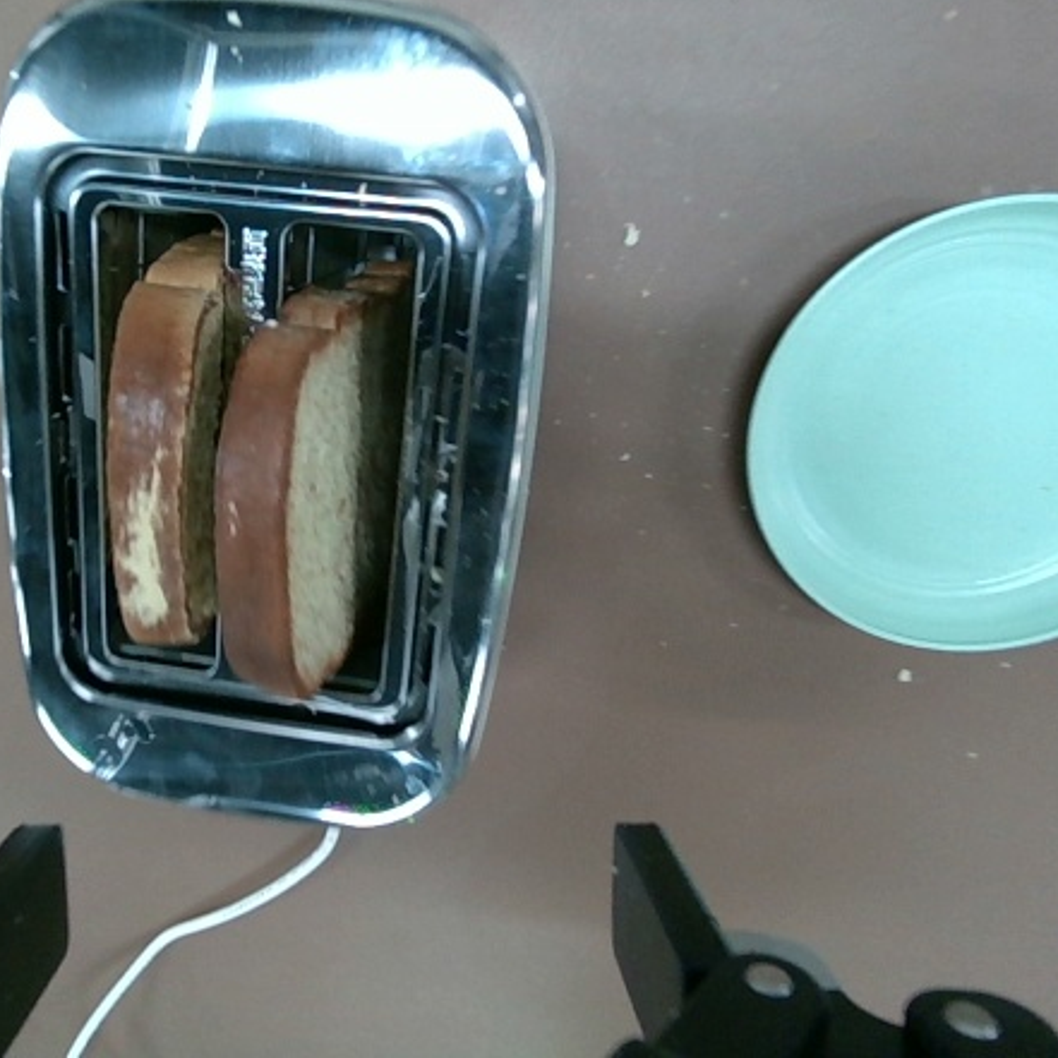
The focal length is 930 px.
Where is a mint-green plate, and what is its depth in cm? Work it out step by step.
Pixel: (956, 447)
Endpoints: (954, 209), (954, 648)
Apparent span = 648 - 209 = 439 px
Physical span ≈ 19.6 cm
Distance from the camera = focal length × physical span / apparent span = 930 × 19.6 / 439 = 41.5 cm
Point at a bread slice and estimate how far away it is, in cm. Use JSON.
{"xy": [171, 327], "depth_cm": 22.2}
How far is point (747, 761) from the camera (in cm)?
48.0
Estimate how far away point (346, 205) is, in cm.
23.7
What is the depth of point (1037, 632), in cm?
41.4
